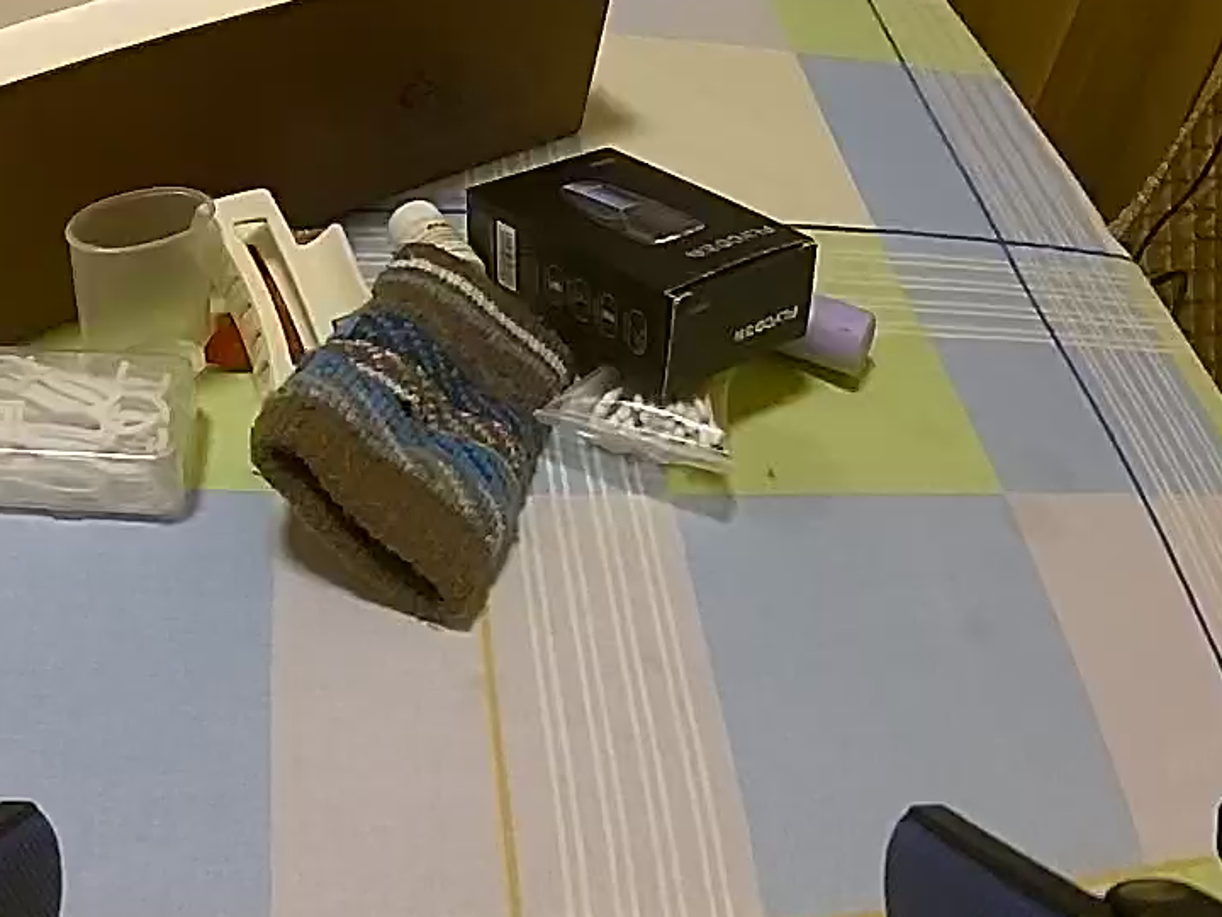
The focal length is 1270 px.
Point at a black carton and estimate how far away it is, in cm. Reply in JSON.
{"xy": [640, 269], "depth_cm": 45.0}
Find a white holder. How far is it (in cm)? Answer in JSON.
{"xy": [277, 269], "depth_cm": 47.8}
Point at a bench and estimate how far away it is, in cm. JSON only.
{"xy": [338, 788], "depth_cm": 37.4}
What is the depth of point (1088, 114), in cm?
111.8
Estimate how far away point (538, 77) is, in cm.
57.5
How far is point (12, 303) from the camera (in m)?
0.467
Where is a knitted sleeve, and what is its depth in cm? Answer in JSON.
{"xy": [413, 449], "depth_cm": 42.2}
